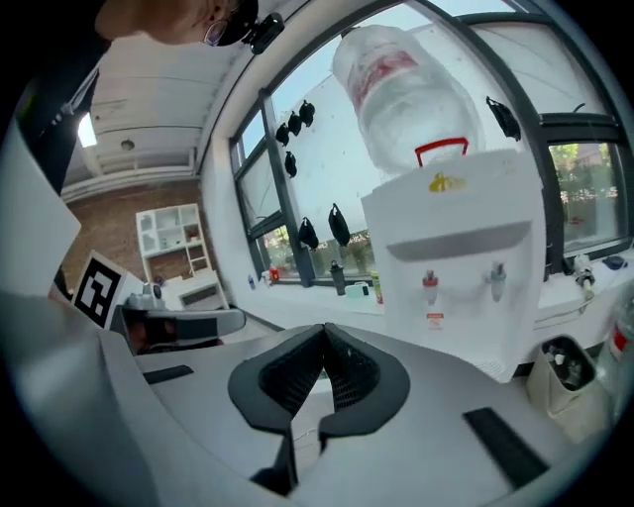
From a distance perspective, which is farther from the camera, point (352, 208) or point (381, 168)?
point (352, 208)

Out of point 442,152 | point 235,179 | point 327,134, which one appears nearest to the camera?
point 442,152

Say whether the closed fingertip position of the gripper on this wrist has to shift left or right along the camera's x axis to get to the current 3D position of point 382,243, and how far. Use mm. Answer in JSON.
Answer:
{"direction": "right", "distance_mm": 108}

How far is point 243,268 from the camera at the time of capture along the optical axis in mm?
1757

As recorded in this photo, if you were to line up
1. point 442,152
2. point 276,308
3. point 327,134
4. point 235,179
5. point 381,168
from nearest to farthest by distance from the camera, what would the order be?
point 442,152, point 381,168, point 327,134, point 276,308, point 235,179

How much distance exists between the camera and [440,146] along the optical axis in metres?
0.189

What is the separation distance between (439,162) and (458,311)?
26.0 centimetres

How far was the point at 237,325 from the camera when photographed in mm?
126

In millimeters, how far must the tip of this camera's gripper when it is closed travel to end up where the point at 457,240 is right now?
230

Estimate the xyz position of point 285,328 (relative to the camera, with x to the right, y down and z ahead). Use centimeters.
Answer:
(-34.5, 65.8, 120.3)

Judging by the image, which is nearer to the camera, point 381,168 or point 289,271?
point 381,168

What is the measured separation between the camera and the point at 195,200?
2096mm

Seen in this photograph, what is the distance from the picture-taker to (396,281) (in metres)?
0.264

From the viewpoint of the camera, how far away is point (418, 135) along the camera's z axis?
200mm

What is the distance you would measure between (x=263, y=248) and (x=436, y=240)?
6.163 feet

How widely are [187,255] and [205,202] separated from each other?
36.94 inches

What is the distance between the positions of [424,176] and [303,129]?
124.6cm

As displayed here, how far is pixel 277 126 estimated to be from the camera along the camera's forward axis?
3.802ft

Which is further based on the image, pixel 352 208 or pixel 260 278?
pixel 260 278

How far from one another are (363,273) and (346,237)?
282 mm

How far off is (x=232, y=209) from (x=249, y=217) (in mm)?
272

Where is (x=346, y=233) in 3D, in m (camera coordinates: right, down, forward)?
(0.141, -0.133, 1.002)

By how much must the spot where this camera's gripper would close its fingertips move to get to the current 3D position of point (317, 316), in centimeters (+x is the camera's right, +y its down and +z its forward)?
(-4.2, 34.1, 77.8)

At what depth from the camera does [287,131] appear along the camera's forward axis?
1.077 m

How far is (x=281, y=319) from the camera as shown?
1.204 m

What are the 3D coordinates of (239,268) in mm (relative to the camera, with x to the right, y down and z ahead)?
(-1080, 202, 1724)

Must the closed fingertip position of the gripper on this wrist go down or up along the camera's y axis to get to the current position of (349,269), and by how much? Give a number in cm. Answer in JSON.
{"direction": "down", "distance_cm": 7.3}
